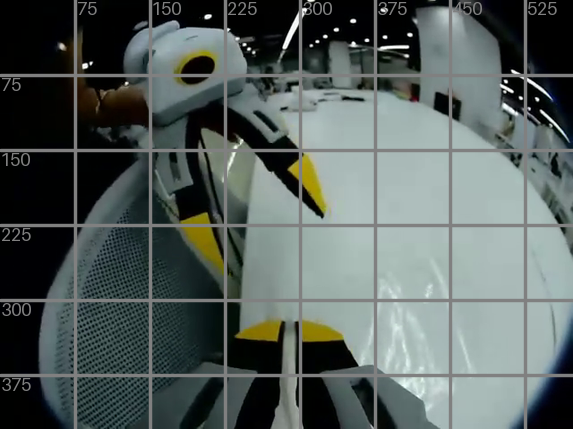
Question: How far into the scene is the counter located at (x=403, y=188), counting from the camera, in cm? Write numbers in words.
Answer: Twenty-nine centimetres

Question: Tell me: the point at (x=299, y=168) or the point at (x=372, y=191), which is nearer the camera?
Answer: The point at (x=299, y=168)

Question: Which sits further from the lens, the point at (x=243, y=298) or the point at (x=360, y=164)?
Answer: The point at (x=360, y=164)

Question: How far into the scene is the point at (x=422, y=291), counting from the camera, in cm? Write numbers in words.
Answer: Seventeen centimetres

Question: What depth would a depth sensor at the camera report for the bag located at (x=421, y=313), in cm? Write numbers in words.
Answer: Fifteen centimetres

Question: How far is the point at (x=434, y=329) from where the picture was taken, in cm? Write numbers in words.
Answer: Fourteen centimetres

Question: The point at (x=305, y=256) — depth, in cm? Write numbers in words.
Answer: Twenty-two centimetres

